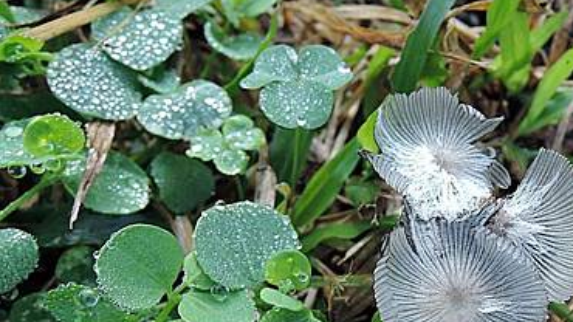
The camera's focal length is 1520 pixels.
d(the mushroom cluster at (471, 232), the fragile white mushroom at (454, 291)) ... 9 millimetres
